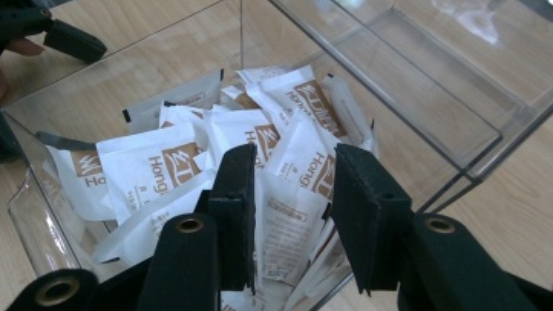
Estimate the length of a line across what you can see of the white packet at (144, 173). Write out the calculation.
Real size ≈ 4.3 cm
Edge pixels: (108, 183), (194, 160)
Apparent size = √((194 − 108)² + (183 − 160)²) = 89 px
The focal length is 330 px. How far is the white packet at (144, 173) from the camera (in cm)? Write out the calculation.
Depth = focal length × real size ÷ apparent size = 330 × 4.3 ÷ 89 = 15.9 cm
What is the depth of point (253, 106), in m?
0.21
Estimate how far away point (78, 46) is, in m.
0.26
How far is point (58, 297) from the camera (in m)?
0.06
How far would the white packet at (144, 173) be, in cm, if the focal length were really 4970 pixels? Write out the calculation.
Depth = focal length × real size ÷ apparent size = 4970 × 4.3 ÷ 89 = 240.1 cm
